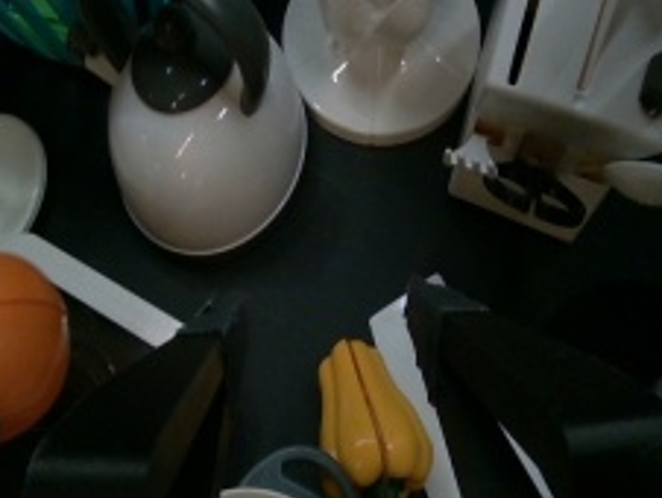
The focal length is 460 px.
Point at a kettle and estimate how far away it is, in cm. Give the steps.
Pixel: (209, 124)
Edges: (110, 100), (285, 62)
Size in pixels = √((285 - 110)² + (100 - 62)²) = 179 px
Physical size ≈ 9.6 cm
Distance from the camera = focal length · physical size / size in pixels = 460 · 9.6 / 179 = 24.7 cm
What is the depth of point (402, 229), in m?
0.27
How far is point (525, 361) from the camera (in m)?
0.09
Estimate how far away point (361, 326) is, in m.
0.25
